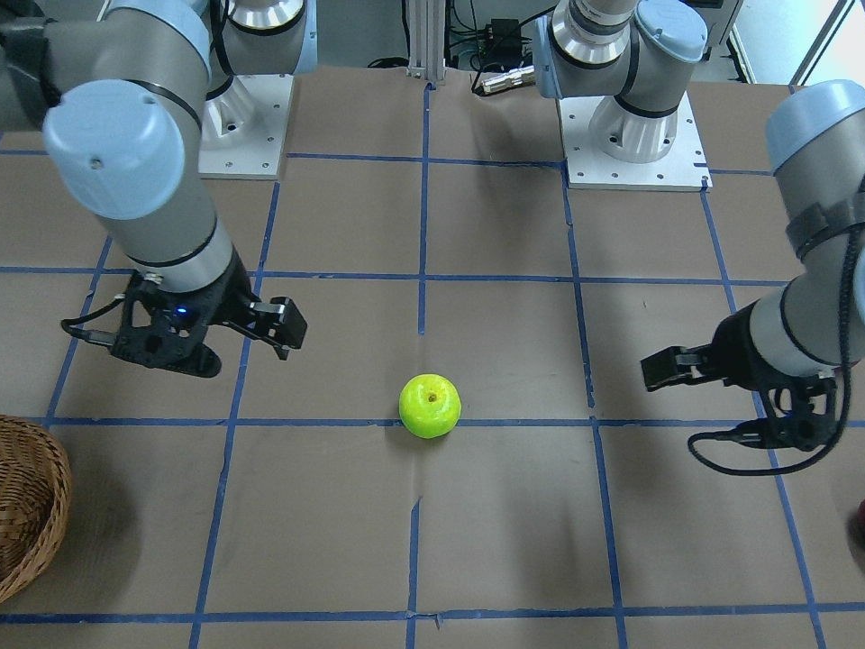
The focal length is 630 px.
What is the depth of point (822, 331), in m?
0.440
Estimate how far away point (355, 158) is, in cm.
108.9
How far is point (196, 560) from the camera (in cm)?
75.2
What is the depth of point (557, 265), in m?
0.991
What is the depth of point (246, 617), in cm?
72.3
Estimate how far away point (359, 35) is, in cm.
229.4
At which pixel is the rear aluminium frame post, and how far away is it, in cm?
(426, 61), 116.1 cm
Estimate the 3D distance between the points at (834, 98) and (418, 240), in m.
0.659
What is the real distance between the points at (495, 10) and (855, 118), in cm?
221.1
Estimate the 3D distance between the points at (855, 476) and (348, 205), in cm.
84.4
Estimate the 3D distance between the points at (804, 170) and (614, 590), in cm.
53.6
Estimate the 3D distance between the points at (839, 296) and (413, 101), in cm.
90.8
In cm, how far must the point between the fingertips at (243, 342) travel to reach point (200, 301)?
17.4
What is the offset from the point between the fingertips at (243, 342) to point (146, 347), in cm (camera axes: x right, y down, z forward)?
-1.2, 0.0, -17.9
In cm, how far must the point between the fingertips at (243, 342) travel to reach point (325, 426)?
20.8
